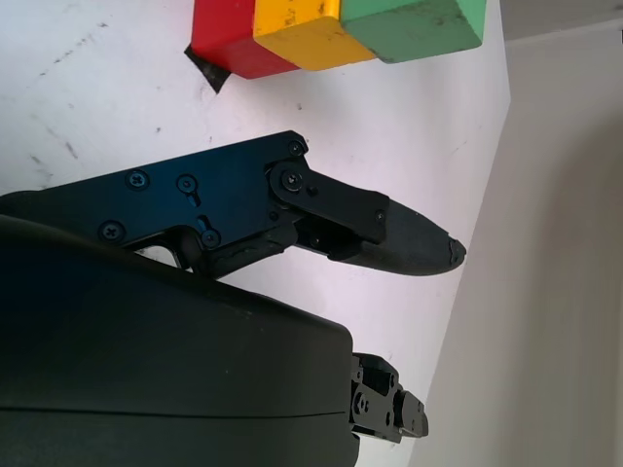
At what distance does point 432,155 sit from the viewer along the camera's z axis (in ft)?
1.779

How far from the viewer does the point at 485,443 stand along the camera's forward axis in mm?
807

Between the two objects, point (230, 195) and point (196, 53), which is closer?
point (230, 195)

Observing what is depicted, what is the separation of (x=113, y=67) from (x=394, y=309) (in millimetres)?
399

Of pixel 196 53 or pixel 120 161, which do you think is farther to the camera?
pixel 196 53

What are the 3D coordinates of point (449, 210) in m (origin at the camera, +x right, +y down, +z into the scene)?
(0.213, -0.039, 0.630)

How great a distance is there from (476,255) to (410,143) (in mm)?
636

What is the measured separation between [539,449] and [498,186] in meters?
0.655

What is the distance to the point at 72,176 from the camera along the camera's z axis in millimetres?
171

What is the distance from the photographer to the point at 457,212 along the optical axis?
0.668 m

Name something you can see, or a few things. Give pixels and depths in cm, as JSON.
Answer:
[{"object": "green block", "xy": [418, 24], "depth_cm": 15.8}]

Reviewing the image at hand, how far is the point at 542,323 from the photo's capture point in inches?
34.66

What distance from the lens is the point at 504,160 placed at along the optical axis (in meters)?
1.109

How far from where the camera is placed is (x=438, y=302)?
0.632m

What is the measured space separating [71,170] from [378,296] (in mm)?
340

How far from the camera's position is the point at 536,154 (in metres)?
1.081

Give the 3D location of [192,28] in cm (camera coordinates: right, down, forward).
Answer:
(-7.1, -11.5, 21.1)

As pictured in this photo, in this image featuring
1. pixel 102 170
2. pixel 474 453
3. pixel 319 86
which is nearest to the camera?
pixel 102 170
